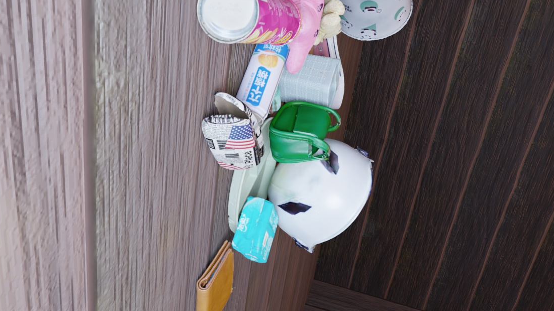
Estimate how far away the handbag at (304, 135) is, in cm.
84.7
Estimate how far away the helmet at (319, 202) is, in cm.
90.6
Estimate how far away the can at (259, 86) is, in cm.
69.9
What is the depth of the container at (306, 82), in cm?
93.4
